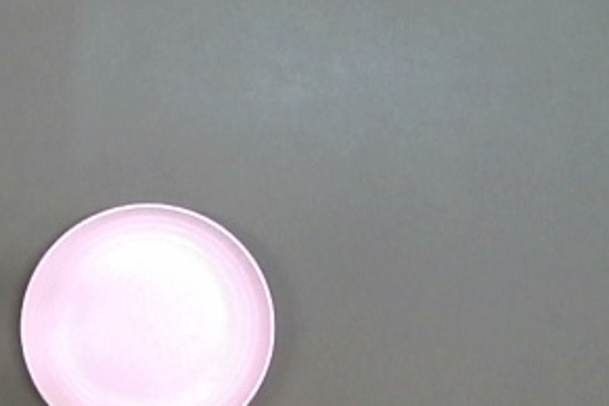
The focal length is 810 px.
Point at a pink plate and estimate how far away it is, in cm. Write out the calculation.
Location: (149, 327)
Endpoints: (19, 328), (275, 328)
Size in pixels = 275 - 19 = 256 px
Actual size ~ 19.9 cm
Distance = focal length * actual size / size in pixels = 810 * 19.9 / 256 = 63.0 cm
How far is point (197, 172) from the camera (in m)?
0.638
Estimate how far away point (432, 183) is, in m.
0.647
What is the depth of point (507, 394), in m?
0.674
